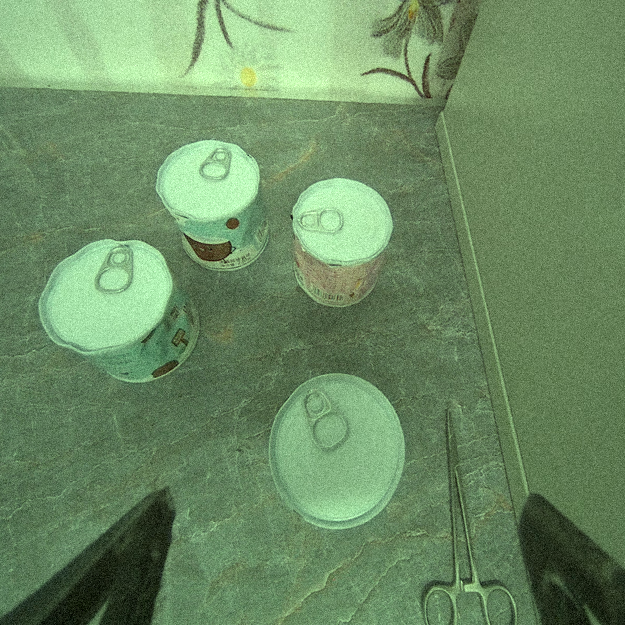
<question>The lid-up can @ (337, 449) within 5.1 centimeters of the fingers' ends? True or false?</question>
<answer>false</answer>
